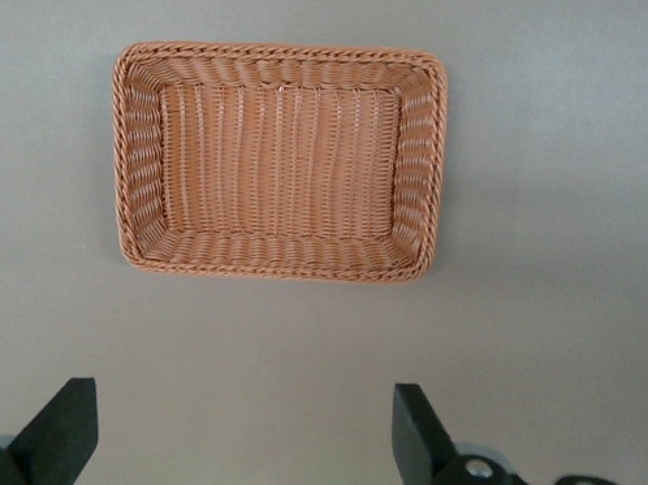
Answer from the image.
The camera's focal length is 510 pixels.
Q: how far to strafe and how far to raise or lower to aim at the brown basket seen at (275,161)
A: 0.7 cm to the right; 9.2 cm up
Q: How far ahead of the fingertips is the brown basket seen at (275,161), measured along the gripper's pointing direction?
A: Approximately 43.1 cm
